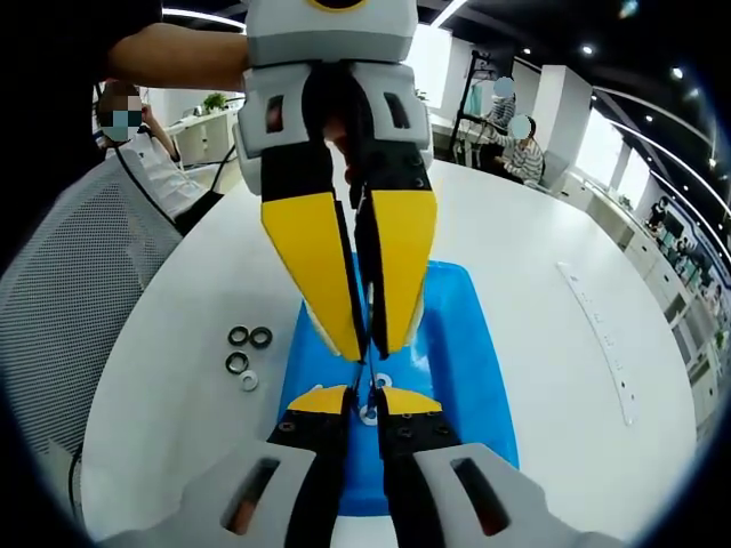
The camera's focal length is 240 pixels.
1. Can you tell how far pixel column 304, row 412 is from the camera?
It's about 7.8 centimetres away.
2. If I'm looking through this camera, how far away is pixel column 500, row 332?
Close to 21.0 centimetres.
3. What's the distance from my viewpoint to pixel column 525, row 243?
Around 35.0 centimetres.
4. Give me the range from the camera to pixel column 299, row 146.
Close to 6.7 centimetres.
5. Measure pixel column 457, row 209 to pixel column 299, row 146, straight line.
Estimated: 38.3 centimetres.
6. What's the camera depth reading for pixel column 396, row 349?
Roughly 6.5 centimetres.
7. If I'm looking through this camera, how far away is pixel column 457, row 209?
Somewhere near 39.4 centimetres.
